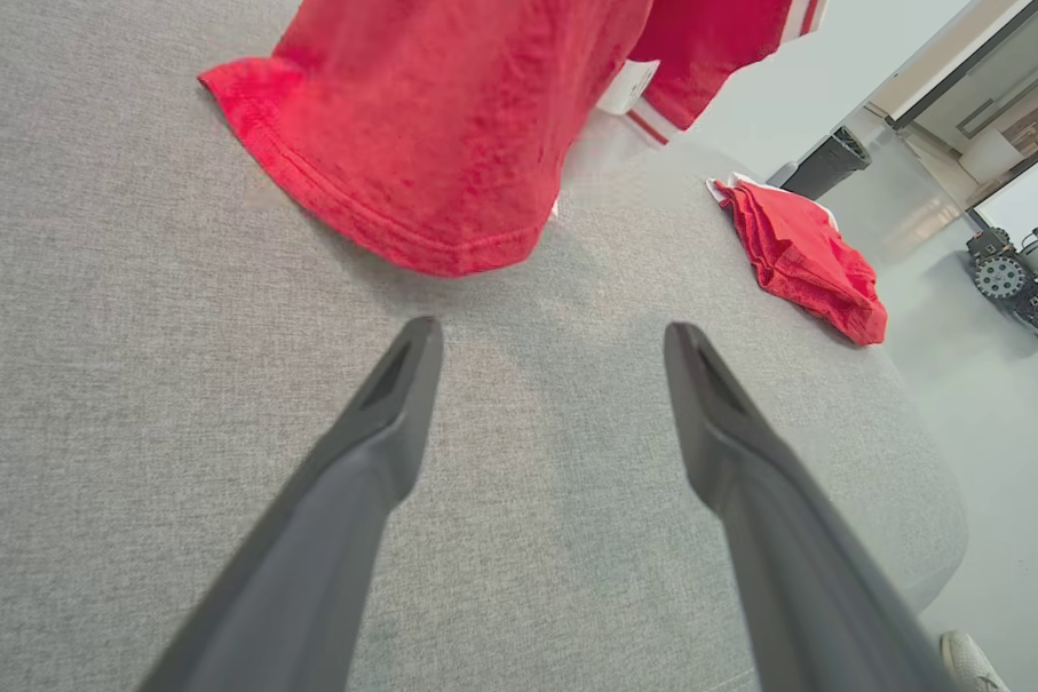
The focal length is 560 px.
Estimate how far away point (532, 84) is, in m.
0.21
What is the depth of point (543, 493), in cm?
24.4
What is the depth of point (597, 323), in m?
0.32
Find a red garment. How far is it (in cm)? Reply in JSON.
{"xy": [814, 271], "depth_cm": 46.0}
